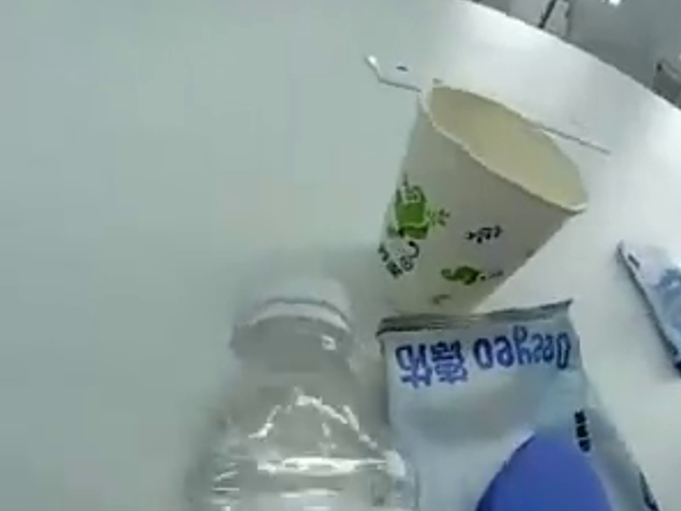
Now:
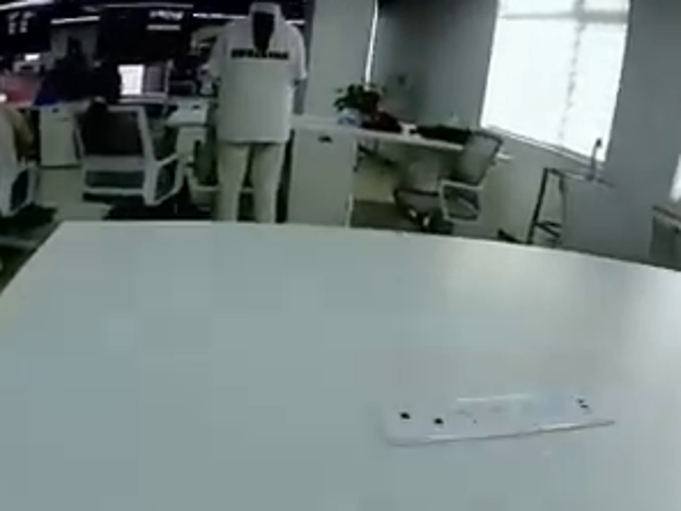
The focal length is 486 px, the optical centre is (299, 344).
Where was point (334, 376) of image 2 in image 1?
[328, 35]
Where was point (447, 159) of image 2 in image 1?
out of view
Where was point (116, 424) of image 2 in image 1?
[94, 44]
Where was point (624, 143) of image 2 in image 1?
out of view
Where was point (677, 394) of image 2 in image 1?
[671, 168]
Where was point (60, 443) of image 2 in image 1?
[32, 59]
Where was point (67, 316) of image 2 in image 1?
out of view
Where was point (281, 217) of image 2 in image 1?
out of view
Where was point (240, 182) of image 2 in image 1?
out of view
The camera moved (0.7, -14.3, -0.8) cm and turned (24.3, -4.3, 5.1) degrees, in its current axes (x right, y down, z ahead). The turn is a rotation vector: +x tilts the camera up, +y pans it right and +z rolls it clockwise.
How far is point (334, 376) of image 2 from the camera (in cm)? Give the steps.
Match in image 1: (328, 35)
Lens distortion: too large to triangulate
Estimated depth ≈ 49.3 cm
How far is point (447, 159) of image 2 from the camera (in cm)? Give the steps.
Match in image 1: out of view, so can't triangulate
Estimated depth ≈ 329.2 cm
